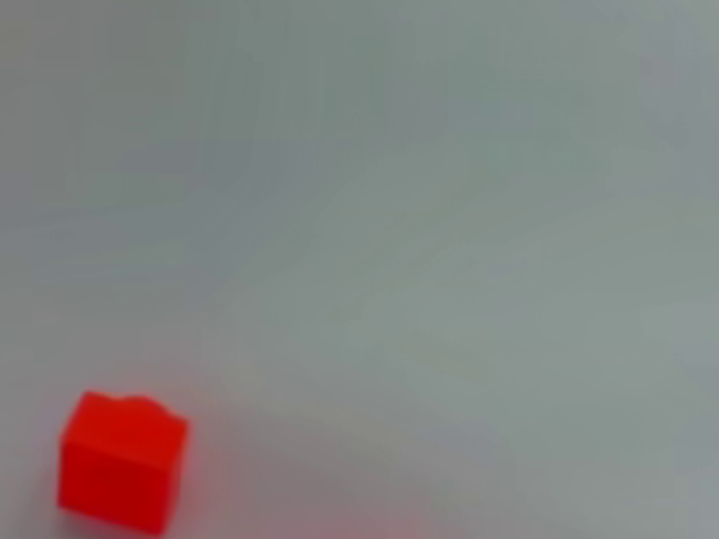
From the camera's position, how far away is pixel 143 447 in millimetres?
192

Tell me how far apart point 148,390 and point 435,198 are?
0.05 metres

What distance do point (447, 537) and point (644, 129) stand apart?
6.8 centimetres

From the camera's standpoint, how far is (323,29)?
223mm

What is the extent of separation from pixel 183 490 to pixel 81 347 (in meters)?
0.03

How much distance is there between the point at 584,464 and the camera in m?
0.21

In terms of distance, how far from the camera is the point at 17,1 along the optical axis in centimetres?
22.4

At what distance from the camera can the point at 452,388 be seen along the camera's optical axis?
210 mm

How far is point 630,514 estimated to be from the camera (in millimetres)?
207

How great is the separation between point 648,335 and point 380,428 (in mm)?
42

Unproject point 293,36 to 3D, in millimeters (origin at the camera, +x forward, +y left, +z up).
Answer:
(223, 10, 36)

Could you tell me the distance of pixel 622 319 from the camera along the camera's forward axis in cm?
21.3

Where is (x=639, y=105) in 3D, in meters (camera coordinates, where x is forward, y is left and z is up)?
(0.221, -0.042, 0.025)

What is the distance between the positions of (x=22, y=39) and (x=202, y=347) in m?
0.06

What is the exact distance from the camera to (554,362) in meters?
0.21

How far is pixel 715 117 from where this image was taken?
22.1cm

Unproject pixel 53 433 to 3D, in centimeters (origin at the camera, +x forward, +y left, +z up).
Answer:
(20.8, 4.4, -2.4)
